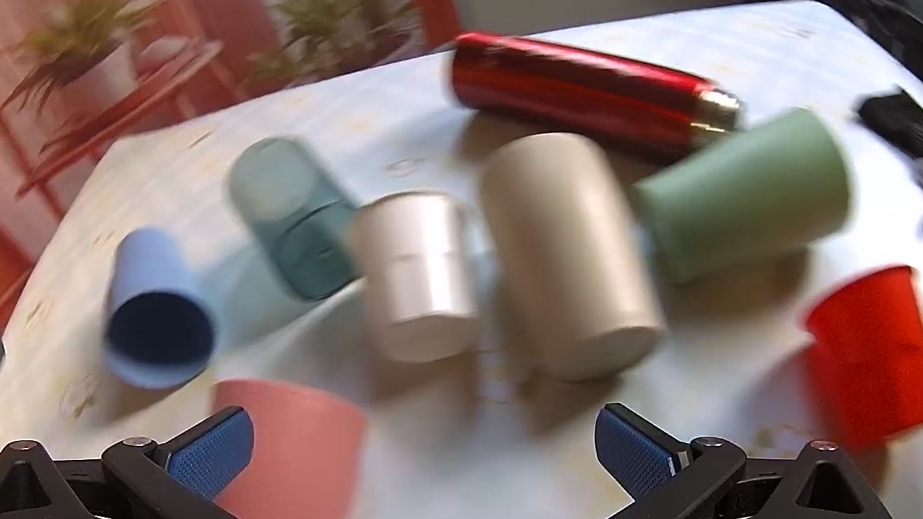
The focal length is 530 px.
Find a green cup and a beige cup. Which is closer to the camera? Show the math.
Green cup: at (771, 188), depth ~ 21.0 cm
Beige cup: at (552, 198), depth ~ 23.6 cm
Comparison: 21.0 < 23.6
Answer: green cup
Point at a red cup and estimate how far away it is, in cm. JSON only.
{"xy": [872, 382], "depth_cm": 15.4}
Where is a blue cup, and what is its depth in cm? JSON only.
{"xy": [157, 316], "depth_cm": 33.4}
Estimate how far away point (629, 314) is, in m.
0.206
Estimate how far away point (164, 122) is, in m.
0.888
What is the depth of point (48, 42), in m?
0.663
